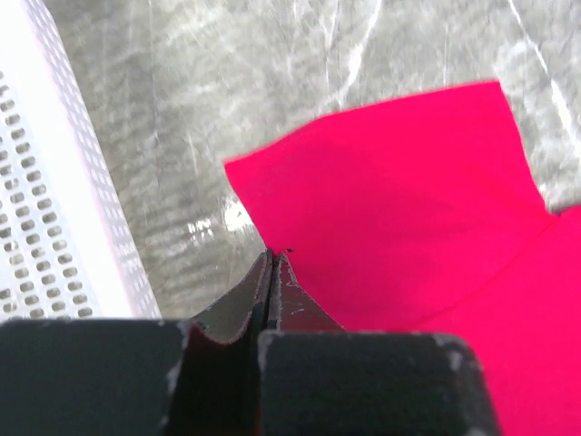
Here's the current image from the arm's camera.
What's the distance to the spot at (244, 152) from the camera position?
Looks like 231mm.
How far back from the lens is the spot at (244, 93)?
I'd estimate 228mm.
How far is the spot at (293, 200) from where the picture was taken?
Roughly 230mm from the viewpoint.
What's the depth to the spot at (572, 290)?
The spot at (572, 290) sits about 228mm away.
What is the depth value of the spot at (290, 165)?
Roughly 229mm from the viewpoint.
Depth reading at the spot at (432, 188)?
Looks like 227mm.
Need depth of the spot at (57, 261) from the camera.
I'd say 232mm.
